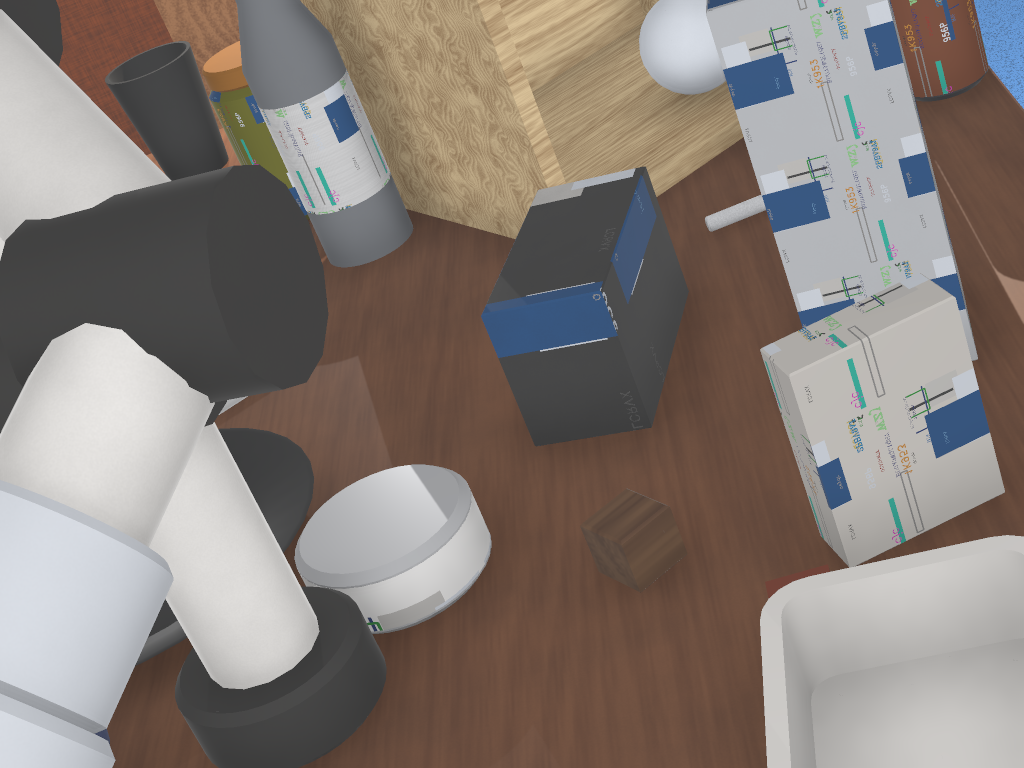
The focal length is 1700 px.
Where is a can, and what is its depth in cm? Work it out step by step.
Location: (397, 545)
Endpoints: (319, 586), (477, 507)
Size in the image = sqrt((477 - 319)**2 + (586 - 507)**2) = 177 px
True size ~ 7.8 cm
Distance = focal length * true size / size in the image = 1700 * 7.8 / 177 = 74.9 cm
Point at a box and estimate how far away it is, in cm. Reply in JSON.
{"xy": [588, 308], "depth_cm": 77.9}
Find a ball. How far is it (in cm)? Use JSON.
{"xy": [680, 47], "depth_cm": 106.1}
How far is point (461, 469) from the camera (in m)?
0.839
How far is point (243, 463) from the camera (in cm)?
89.4
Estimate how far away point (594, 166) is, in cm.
106.4
